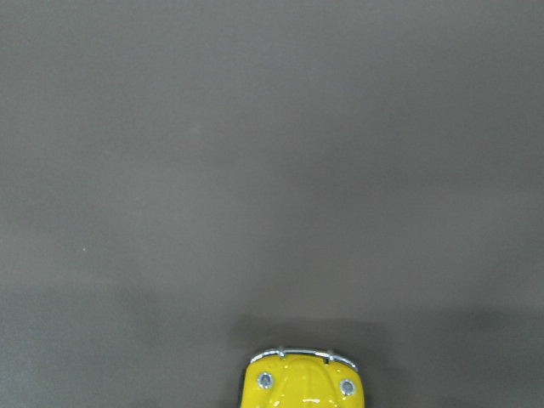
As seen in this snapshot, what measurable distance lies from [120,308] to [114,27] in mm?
105

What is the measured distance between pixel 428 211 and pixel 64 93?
14.3 cm

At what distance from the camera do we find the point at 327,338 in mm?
166

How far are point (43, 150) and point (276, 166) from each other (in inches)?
3.33

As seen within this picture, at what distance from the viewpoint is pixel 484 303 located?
0.17 meters

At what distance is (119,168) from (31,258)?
49 mm

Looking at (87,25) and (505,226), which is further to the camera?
(505,226)

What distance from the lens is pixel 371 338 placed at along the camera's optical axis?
168mm

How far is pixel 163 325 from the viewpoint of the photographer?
160mm

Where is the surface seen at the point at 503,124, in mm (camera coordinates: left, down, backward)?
(-90, -31, -152)

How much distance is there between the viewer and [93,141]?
14.3 centimetres

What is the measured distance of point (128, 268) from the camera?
0.504 ft

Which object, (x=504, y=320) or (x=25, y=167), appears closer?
(x=25, y=167)

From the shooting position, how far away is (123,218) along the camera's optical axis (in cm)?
14.9

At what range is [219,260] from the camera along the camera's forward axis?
0.16m

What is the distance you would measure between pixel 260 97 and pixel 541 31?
0.353ft

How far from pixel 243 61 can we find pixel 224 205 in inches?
2.08

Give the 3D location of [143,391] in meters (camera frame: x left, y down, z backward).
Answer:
(0.054, 0.078, -0.165)

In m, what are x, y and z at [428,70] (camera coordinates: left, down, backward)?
(-0.058, -0.050, -0.146)

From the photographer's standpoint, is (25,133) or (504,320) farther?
(504,320)

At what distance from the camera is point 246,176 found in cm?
14.9
